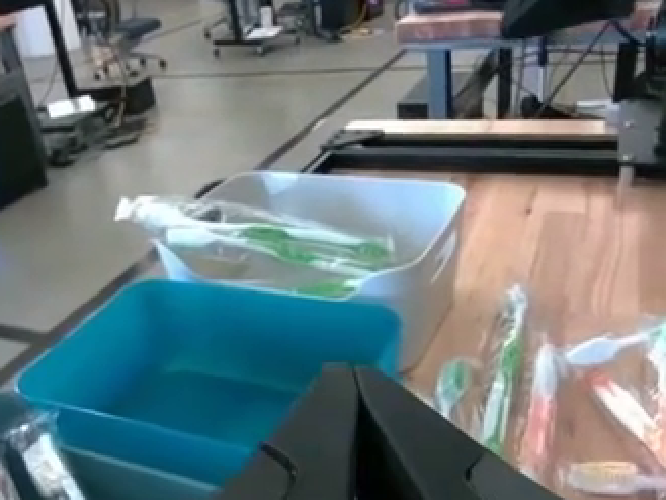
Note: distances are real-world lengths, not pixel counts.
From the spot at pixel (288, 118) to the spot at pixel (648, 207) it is 367.0 cm.
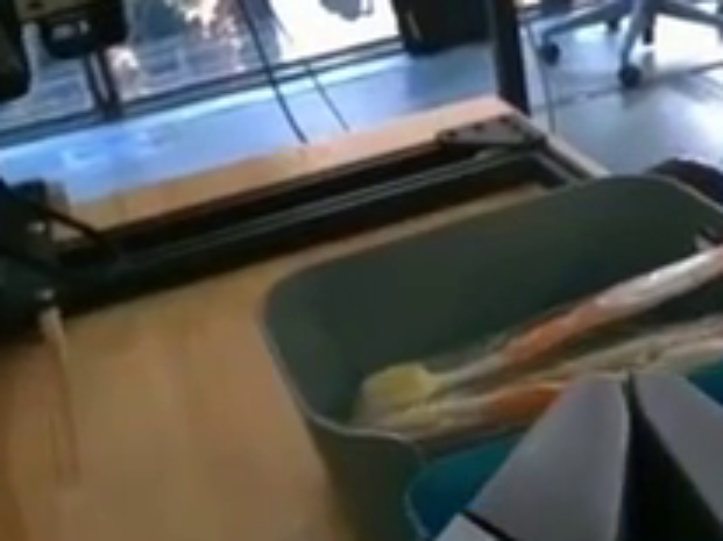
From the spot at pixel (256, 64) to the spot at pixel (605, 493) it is 378.1 cm.
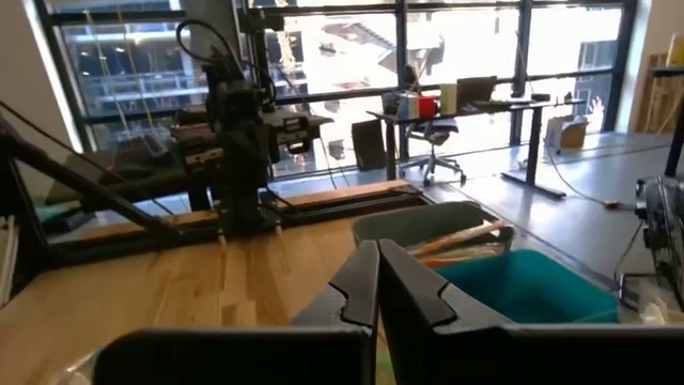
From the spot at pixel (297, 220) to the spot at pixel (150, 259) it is 27.3 cm.
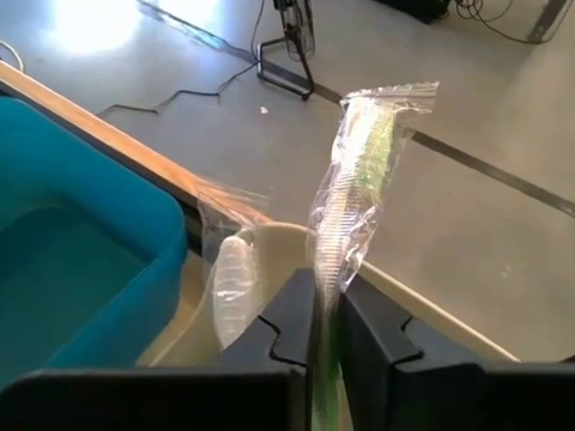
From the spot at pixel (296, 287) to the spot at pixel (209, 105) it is 160.2 cm.
